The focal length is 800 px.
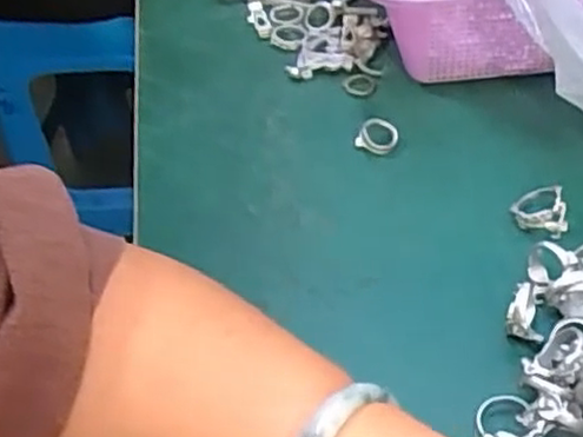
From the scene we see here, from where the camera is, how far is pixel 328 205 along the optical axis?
428mm

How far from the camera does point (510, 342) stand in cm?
34.8

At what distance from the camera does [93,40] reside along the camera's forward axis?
1067mm

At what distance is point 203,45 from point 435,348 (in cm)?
27.6

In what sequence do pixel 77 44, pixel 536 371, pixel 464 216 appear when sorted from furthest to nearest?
pixel 77 44
pixel 464 216
pixel 536 371

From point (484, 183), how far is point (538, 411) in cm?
14.8

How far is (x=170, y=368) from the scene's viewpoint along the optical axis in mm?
274

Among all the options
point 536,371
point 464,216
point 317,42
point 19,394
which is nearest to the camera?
point 19,394

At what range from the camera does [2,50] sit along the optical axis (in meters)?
1.129

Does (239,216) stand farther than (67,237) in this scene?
Yes

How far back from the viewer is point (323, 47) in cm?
51.7

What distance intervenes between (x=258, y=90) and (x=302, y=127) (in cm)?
4.4

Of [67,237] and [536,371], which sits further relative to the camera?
[536,371]

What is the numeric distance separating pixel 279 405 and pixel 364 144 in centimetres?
21.7

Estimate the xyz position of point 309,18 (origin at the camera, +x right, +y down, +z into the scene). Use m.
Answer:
(0.013, -0.133, 0.538)

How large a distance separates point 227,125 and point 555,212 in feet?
0.653

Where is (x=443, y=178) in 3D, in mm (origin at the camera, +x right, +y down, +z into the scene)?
(83, -22, 428)

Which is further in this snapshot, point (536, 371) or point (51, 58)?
point (51, 58)

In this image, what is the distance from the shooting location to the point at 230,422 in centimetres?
26.5

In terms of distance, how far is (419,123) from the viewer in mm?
457

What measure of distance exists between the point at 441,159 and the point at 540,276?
9.8 cm

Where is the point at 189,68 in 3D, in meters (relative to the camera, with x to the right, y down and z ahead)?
(-0.063, -0.095, 0.521)

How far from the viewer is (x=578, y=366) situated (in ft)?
1.003
